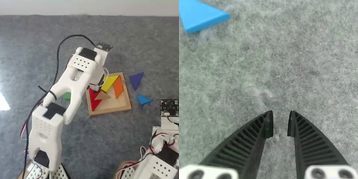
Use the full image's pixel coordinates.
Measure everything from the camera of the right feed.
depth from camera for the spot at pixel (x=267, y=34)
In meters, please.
0.157 m

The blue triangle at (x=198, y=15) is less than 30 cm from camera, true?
Yes

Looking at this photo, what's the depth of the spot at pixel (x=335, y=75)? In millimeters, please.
162 mm

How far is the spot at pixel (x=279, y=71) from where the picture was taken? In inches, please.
6.1 in

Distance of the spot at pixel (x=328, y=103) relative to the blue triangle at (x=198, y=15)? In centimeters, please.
13.5 cm

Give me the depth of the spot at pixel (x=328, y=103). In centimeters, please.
15.6 cm

